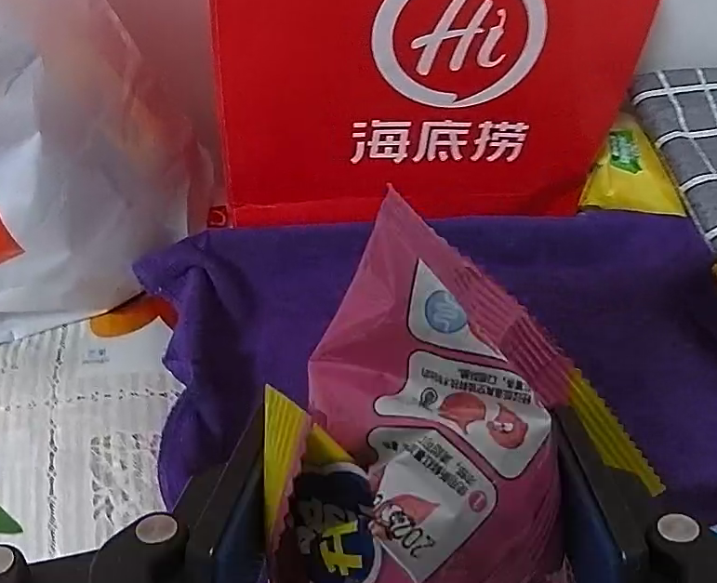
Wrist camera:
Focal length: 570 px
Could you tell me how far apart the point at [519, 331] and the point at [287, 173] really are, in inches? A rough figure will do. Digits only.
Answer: 8
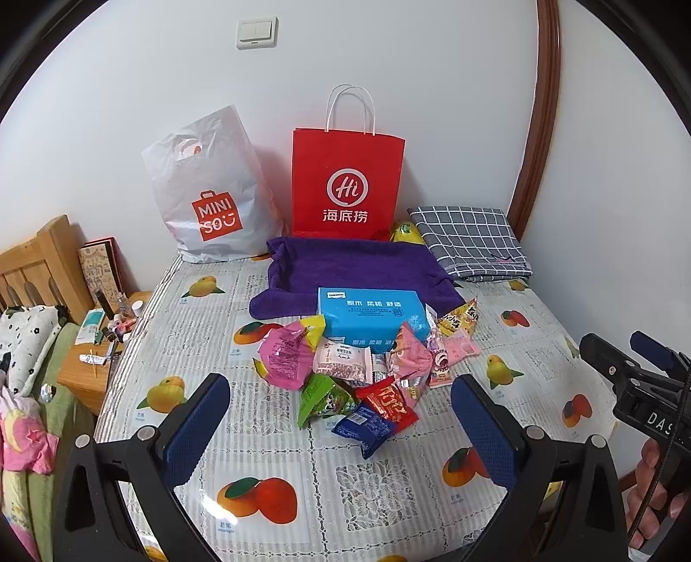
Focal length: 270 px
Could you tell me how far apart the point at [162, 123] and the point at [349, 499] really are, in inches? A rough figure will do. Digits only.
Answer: 31
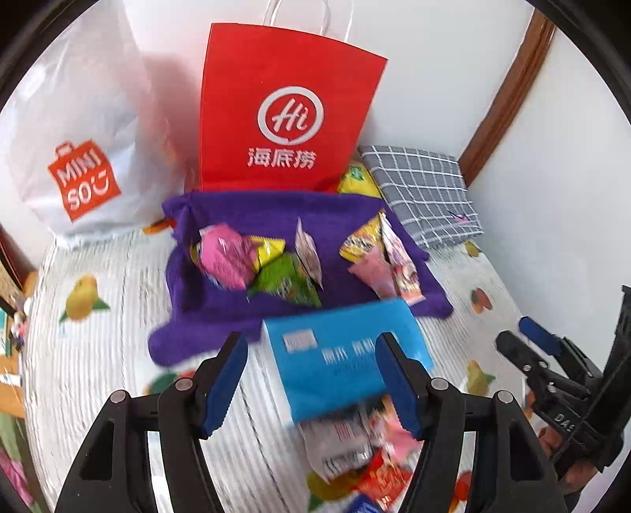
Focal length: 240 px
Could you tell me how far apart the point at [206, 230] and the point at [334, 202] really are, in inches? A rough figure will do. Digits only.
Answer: 9
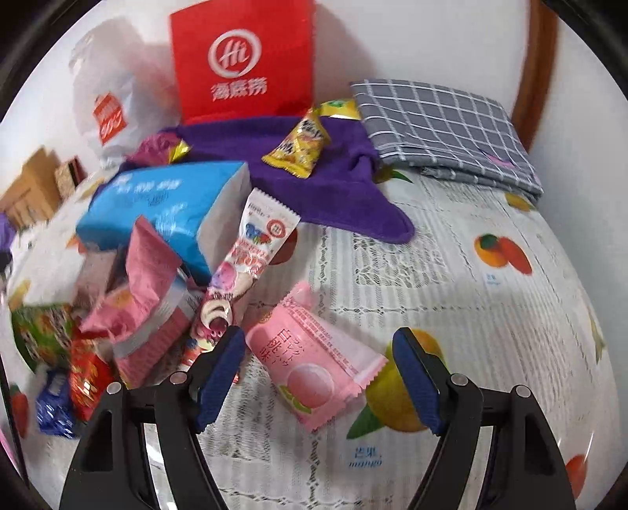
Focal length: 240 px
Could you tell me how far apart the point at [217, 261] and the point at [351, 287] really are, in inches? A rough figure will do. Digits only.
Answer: 4
